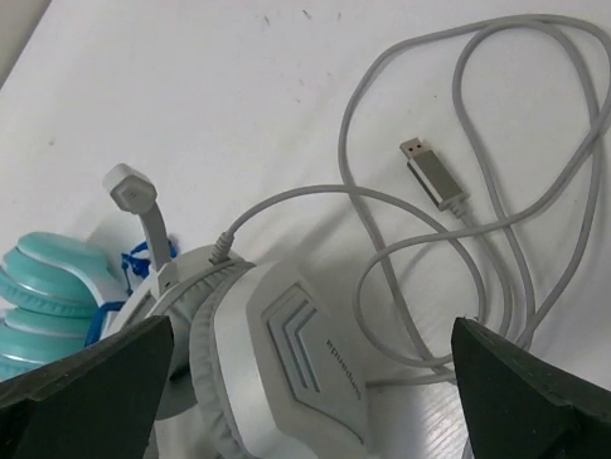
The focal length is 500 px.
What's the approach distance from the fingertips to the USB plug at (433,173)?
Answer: 5.6 inches
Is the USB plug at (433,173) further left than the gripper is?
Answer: no
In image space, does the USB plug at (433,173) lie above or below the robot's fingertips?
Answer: above
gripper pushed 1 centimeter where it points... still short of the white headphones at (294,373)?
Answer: yes
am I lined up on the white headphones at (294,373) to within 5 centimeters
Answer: no
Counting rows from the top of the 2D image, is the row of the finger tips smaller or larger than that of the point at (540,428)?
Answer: smaller
